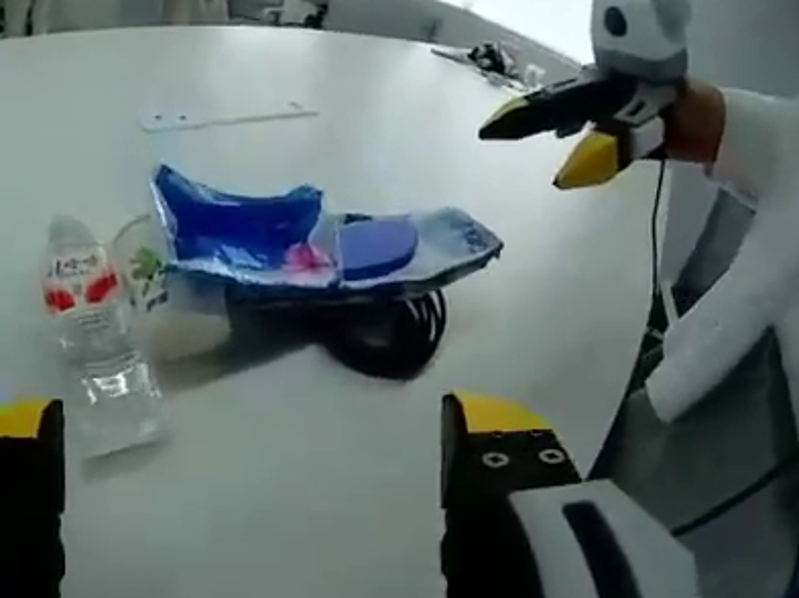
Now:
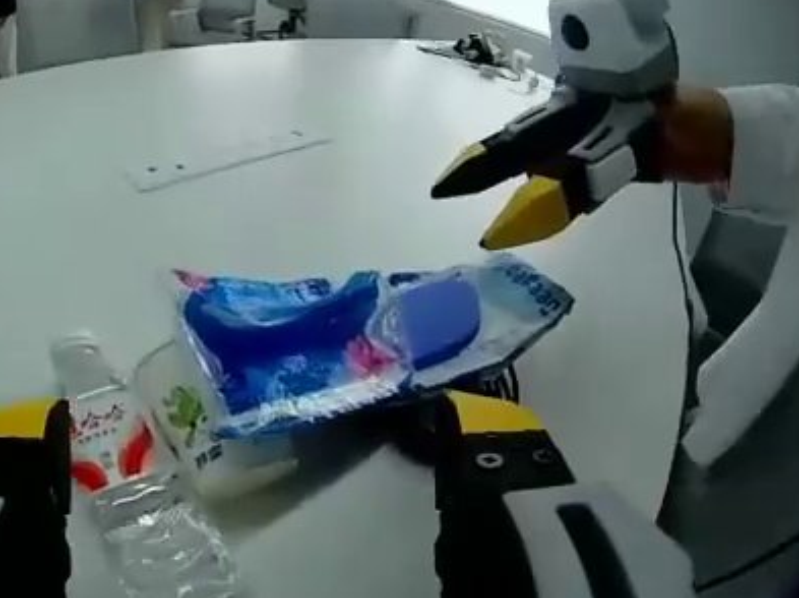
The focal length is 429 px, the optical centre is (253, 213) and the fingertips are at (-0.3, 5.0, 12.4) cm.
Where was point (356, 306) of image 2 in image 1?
[302, 215]
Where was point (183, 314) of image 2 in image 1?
[154, 181]
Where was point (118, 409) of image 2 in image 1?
[94, 258]
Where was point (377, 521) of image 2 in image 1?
[299, 402]
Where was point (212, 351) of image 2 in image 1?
[171, 210]
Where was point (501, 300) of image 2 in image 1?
[437, 240]
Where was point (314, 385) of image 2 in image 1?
[254, 265]
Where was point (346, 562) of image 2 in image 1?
[266, 430]
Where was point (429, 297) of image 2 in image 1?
[374, 230]
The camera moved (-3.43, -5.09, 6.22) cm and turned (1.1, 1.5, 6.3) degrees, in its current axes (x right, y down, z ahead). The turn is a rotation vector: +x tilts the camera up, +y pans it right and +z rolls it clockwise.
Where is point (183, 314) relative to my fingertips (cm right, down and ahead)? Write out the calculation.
In image 1: (154, 181)
Lens distortion: small
Corrected for the turn = (154, 181) rotated by (-1.1, -1.5, -6.3) degrees = (140, 201)
Parallax in y = 201 - 314 = -113 px
Pixels from centre = 201 - 213 = -12 px
Depth = (focal length · move down - pixels from centre · move ahead) / parallax = (429 · (-5.09) - (-12) · 6.22) / (-113) = (-2183.61 - (-74.64)) / (-113) = -2108.97 / (-113) = 18.7 cm
Right of the camera = (x - centre x) · depth / focal length = (183 - 253) · 18.7 / 429 = -3.1 cm
Down from the camera = (y - centre y) · depth / focal length = (314 - 213) · 18.7 / 429 = 4.4 cm
From the fingertips = (right, down, depth) - fingertips = (-3.1, 4.4, 18.7) - (-0.3, 5.0, 12.4) = (-2.8, -0.6, 6.3) cm
Would closing now pinch that exact spot? no
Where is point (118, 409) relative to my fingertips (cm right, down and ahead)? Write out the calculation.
In image 1: (94, 258)
Lens distortion: too large to triangulate
Depth by eye ≈ 18.5 cm
Right of the camera ≈ -6.5 cm
Down from the camera ≈ 9.5 cm
From the fingertips = (right, down, depth) - fingertips = (-6.5, 9.5, 18.5) - (-0.3, 5.0, 12.4) = (-6.2, 4.5, 6.1) cm
Would closing now pinch that exact spot? no
